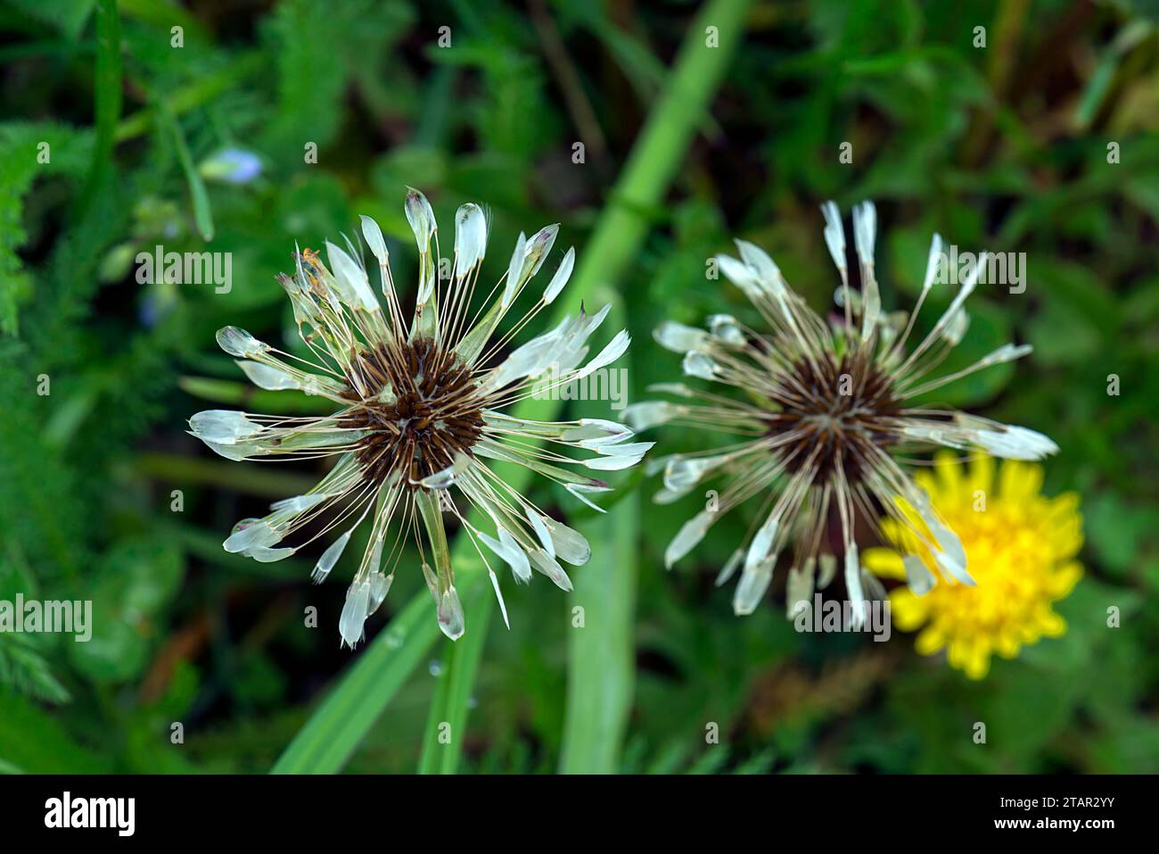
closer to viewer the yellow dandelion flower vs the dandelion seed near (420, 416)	The dandelion seed.
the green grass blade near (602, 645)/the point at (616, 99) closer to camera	The green grass blade near (602, 645).
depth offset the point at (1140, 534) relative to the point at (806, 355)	5.9cm.
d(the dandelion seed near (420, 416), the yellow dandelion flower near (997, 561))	9.0cm.
